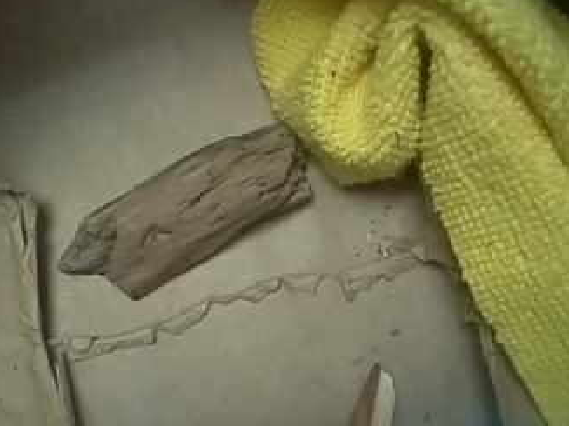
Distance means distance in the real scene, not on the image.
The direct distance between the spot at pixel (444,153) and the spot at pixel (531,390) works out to 5.8 cm.
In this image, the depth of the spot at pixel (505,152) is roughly 11.6 cm.
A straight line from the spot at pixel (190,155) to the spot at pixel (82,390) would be 6.6 cm long.
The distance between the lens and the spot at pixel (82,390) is 13.7 cm.
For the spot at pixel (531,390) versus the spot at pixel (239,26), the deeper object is the spot at pixel (239,26).
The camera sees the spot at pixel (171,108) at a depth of 15.2 cm.
